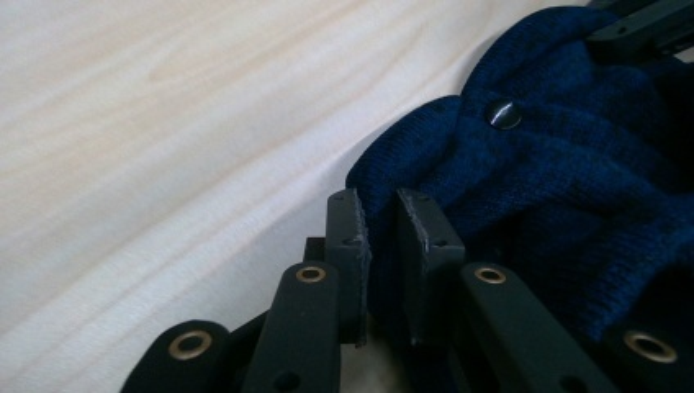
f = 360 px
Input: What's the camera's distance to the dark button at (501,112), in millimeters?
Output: ~115 millimeters.
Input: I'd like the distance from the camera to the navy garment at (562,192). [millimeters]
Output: ~91 millimeters.
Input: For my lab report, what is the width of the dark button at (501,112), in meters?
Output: ~0.011 meters.
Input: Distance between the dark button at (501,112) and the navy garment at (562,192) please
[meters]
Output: ~0.036 meters.
